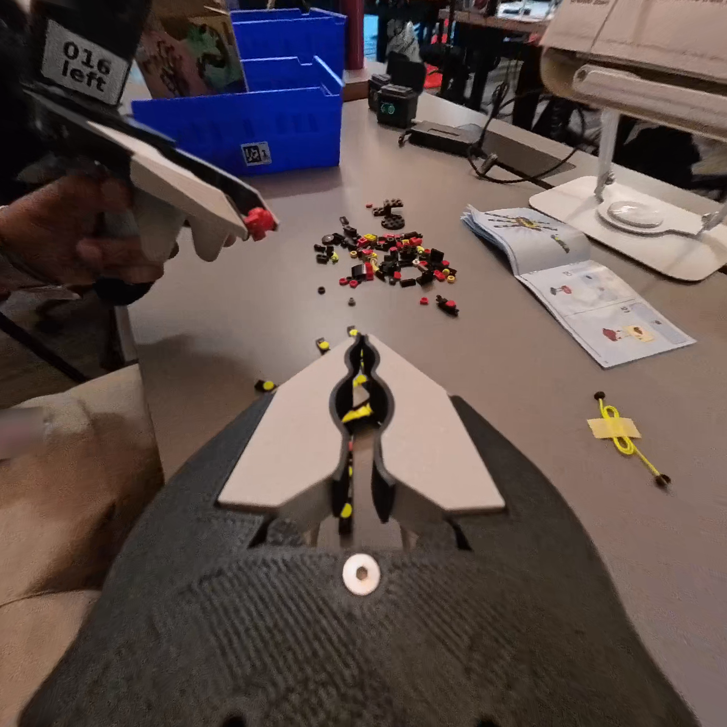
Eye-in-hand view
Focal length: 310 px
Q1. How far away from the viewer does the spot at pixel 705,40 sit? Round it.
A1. 25 centimetres

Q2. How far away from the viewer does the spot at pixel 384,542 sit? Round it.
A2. 19 centimetres

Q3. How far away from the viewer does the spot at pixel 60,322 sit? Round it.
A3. 125 centimetres

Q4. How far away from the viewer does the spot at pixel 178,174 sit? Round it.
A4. 16 centimetres

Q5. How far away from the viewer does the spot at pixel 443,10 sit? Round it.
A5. 172 centimetres

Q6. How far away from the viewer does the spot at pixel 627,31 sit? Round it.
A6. 29 centimetres

